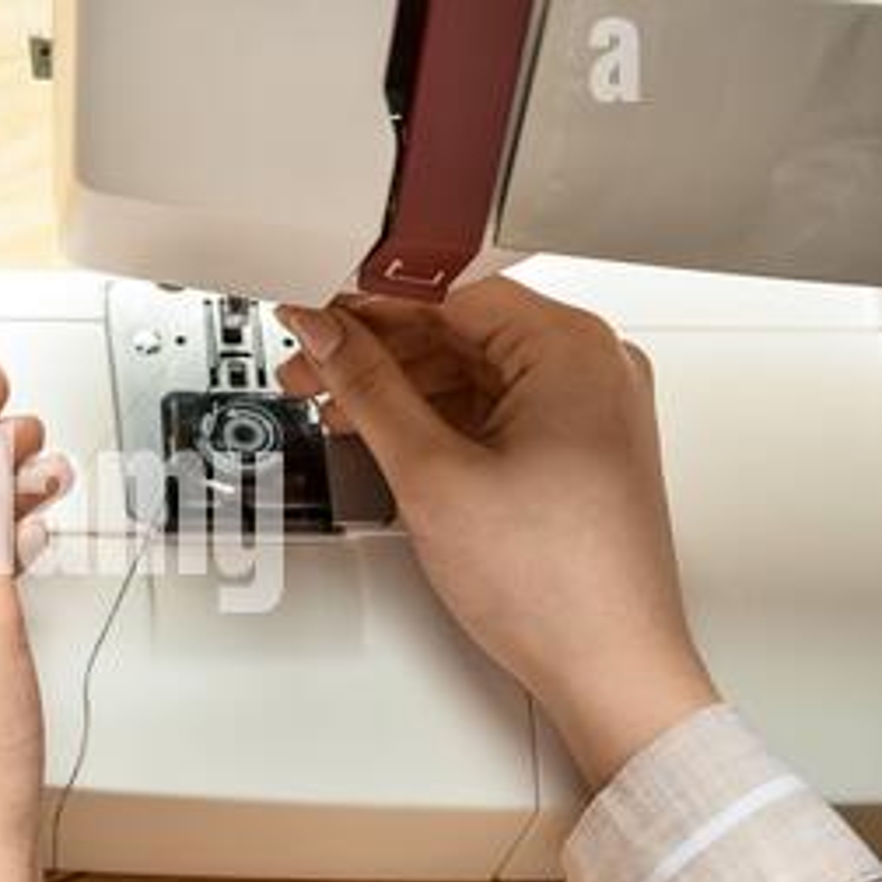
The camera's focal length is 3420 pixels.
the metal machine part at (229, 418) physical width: 2.9 inches
